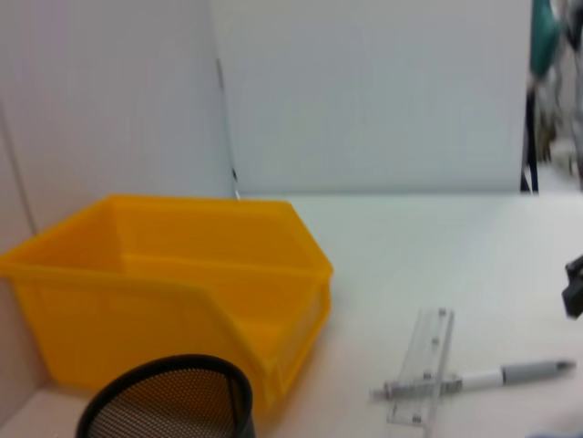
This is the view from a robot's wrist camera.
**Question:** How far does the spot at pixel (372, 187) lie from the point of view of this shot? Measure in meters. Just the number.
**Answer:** 0.785

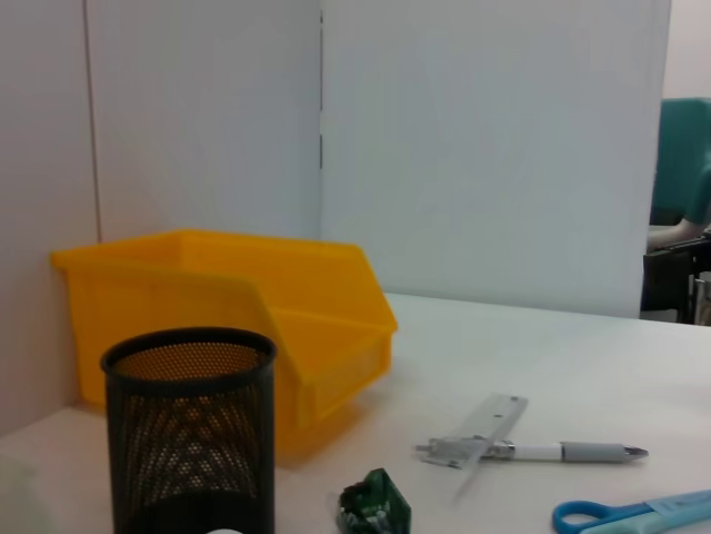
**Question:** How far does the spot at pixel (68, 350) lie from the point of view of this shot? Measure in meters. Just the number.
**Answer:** 0.509

